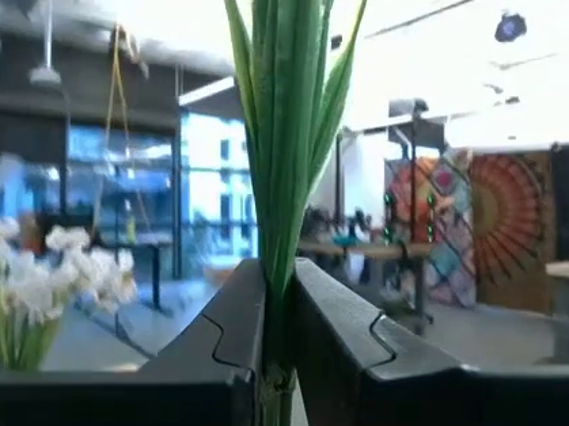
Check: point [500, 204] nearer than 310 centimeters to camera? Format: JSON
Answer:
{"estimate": false}
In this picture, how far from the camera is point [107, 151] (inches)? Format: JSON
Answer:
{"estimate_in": 182.5}
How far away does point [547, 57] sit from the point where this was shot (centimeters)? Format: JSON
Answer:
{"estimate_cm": 444.6}
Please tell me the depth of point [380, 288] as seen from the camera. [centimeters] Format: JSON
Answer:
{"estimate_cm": 342.1}
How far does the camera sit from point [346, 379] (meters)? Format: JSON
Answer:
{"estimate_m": 0.066}
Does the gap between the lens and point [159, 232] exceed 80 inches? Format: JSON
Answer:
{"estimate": true}
